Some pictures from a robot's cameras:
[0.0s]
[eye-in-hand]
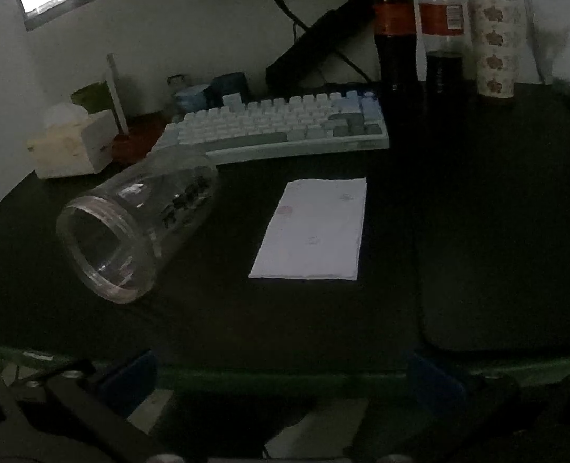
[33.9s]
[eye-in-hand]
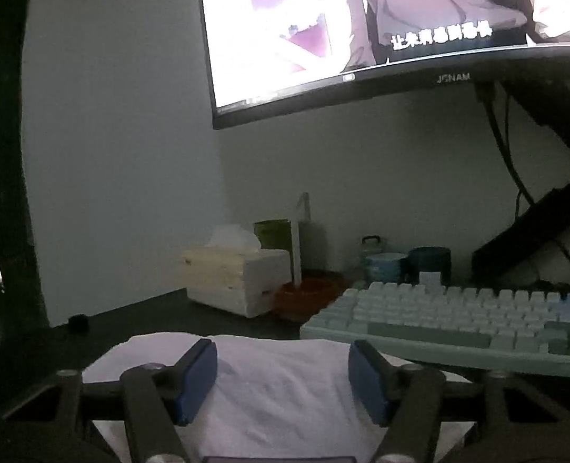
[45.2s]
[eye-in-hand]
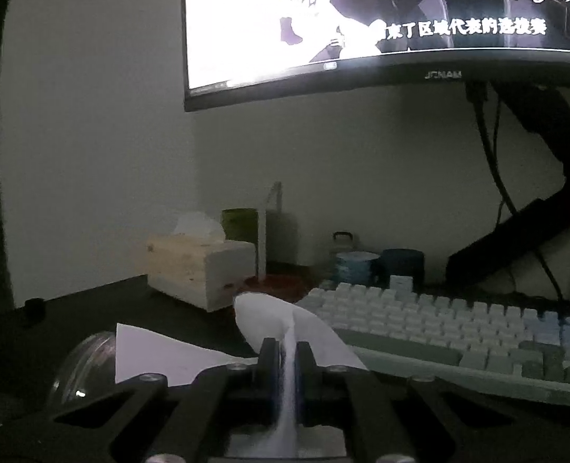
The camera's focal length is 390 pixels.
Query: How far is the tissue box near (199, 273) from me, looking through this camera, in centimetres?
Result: 47.0
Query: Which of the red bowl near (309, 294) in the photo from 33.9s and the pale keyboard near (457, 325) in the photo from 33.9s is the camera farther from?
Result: red bowl
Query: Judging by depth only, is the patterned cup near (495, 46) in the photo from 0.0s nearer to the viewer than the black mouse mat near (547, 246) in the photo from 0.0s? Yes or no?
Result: no
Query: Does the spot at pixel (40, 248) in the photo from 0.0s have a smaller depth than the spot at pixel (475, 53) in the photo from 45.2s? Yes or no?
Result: no
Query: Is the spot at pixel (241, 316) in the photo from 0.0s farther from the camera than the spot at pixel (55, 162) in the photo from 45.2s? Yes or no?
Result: no
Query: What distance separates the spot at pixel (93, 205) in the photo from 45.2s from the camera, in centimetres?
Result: 105.8
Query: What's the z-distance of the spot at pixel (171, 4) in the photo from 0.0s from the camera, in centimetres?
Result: 63.1
